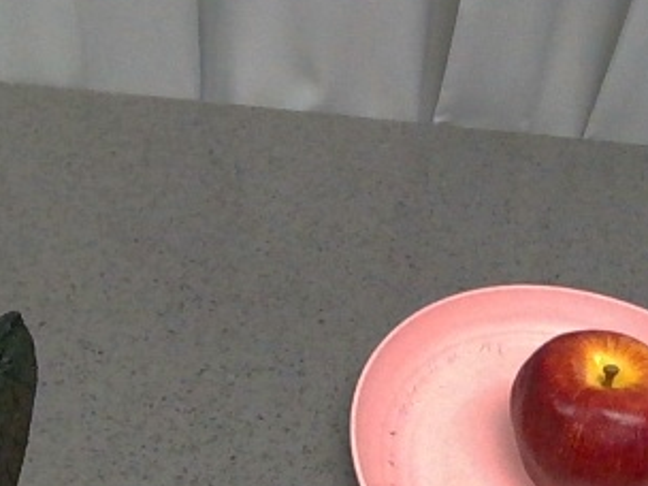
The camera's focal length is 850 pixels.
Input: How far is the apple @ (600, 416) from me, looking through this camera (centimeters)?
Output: ~37.6 cm
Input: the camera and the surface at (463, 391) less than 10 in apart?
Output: no
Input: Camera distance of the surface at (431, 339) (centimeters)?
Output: ~48.6 cm
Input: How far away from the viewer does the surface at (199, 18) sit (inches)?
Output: ~27.3 in
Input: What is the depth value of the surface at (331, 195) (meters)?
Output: ~0.629 m
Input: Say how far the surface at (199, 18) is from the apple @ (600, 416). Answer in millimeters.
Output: ~468 mm
